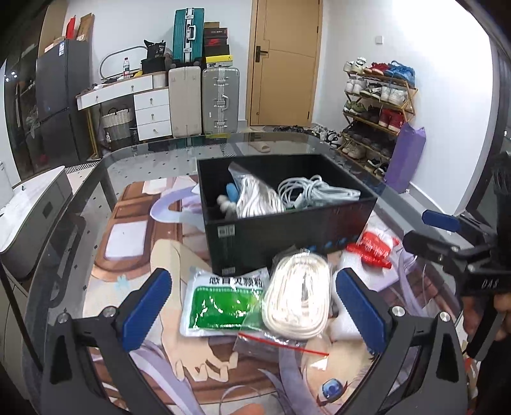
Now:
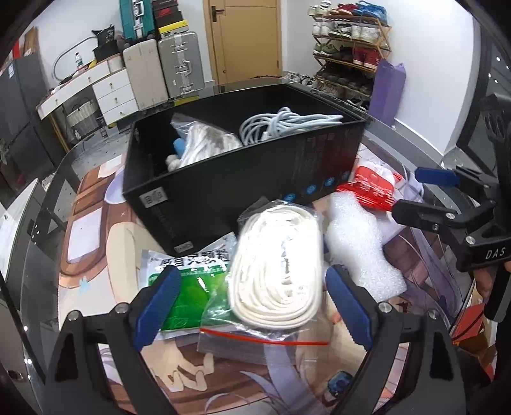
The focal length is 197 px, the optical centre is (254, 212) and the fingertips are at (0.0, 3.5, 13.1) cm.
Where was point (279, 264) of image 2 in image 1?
[300, 293]
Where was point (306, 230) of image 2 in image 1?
[322, 273]
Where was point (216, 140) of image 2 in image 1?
[263, 194]
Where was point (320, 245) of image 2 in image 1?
[330, 285]
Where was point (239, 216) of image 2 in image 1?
[274, 257]
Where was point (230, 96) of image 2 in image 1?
[277, 158]
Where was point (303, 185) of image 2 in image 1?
[323, 240]
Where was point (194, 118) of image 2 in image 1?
[246, 170]
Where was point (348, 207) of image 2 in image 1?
[353, 261]
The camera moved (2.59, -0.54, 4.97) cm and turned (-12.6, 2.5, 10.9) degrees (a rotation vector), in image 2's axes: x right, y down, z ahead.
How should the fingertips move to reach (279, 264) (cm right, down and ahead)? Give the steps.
In image 1: (300, 293)
Lens distortion: too large to triangulate
Estimated depth ≈ 11.2 cm
Right of the camera ≈ 1.5 cm
Down from the camera ≈ 3.1 cm
Offset = (right, down, depth) - fingertips = (1.5, 3.1, 11.2) - (0.0, 3.5, 13.1) = (1.5, -0.4, -1.9) cm
Would the fingertips close on that exact spot? yes
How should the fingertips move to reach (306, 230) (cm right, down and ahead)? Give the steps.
In image 1: (322, 273)
Lens distortion: too large to triangulate
Estimated depth ≈ 12.7 cm
Right of the camera ≈ 3.5 cm
Down from the camera ≈ 1.2 cm
Offset = (right, down, depth) - fingertips = (3.5, 1.2, 12.7) - (0.0, 3.5, 13.1) = (3.5, -2.3, -0.4) cm
Would the fingertips close on that exact spot? no
